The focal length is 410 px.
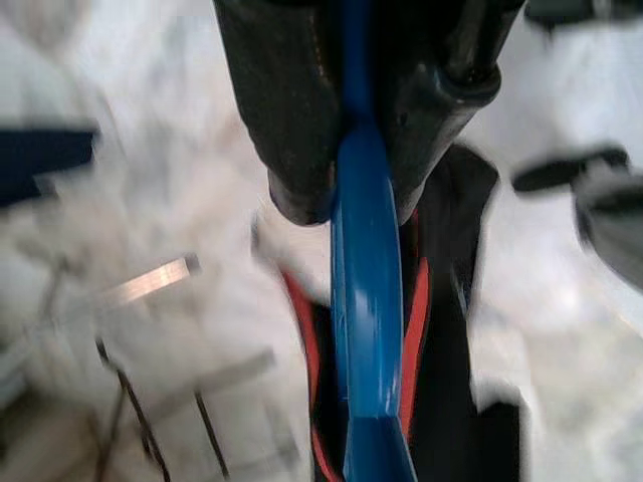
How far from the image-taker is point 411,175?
6.9 centimetres

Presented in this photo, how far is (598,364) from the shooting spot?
0.917 meters

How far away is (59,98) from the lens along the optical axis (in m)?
0.931

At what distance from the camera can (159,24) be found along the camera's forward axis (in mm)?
1007

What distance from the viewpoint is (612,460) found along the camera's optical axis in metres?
0.857

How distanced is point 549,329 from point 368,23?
3.372 ft

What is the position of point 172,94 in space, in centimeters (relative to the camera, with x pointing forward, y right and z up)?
(94.7, -34.9, 32.7)

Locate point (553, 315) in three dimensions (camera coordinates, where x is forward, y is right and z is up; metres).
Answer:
(0.935, 0.532, -0.187)

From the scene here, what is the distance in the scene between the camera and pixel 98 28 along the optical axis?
95.5 cm

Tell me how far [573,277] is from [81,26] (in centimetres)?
131.3

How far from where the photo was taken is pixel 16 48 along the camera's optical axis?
921mm

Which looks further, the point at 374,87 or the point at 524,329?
the point at 524,329

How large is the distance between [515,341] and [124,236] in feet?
3.135

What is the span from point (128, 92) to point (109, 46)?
0.132 m

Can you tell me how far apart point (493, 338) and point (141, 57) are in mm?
1030

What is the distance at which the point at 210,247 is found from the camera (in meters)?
0.979

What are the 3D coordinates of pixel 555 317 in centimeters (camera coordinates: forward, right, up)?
(93.4, 53.7, -19.1)

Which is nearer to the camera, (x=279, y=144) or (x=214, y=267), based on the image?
(x=279, y=144)

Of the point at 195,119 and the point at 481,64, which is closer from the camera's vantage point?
the point at 481,64

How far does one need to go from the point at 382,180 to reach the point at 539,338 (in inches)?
39.35

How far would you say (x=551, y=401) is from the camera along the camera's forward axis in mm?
863
